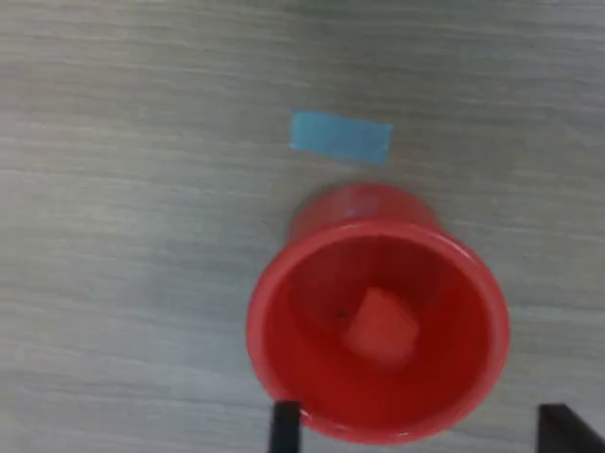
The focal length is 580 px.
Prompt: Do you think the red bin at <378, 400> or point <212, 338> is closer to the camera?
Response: That would be the red bin at <378, 400>.

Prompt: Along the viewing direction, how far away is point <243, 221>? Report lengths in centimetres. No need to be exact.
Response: The camera is 28cm from point <243, 221>.

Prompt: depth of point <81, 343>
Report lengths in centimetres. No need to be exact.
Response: The depth is 31cm.

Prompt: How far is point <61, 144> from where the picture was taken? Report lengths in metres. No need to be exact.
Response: Estimated at 0.27m.

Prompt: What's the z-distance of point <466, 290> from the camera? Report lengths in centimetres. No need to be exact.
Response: Depth: 24cm.

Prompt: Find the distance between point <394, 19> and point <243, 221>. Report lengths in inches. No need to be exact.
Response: Roughly 4in in a straight line.

